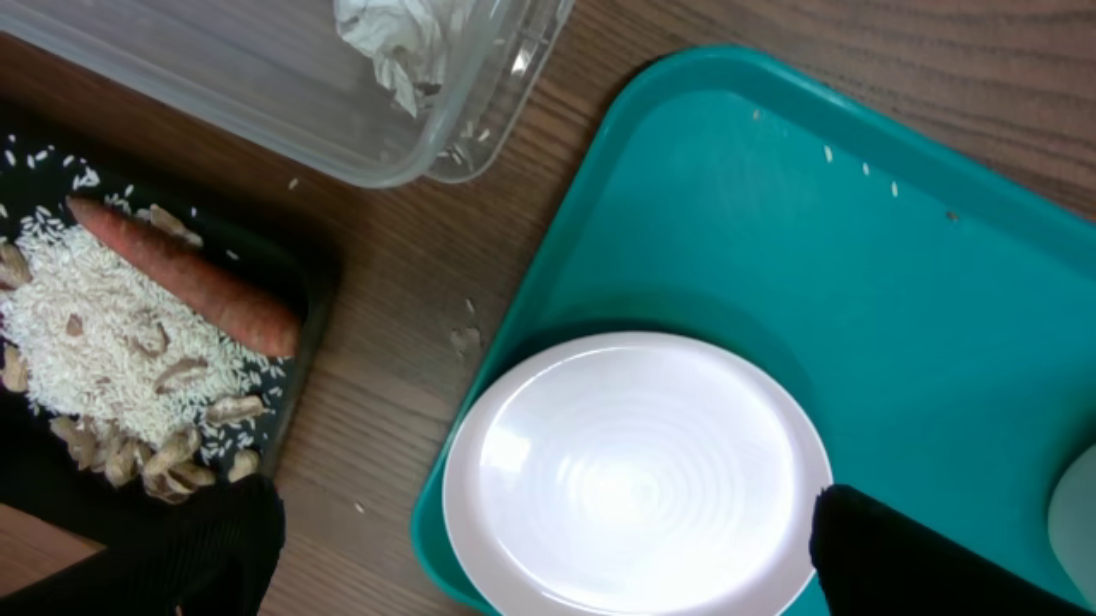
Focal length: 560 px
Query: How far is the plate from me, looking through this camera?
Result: about 286 millimetres
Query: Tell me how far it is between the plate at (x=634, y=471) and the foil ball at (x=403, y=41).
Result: about 222 millimetres
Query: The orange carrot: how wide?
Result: about 22 millimetres
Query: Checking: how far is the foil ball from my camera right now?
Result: about 200 millimetres
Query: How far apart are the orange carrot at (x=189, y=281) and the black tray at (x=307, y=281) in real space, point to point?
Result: about 56 millimetres
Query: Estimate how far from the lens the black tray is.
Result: about 255 millimetres
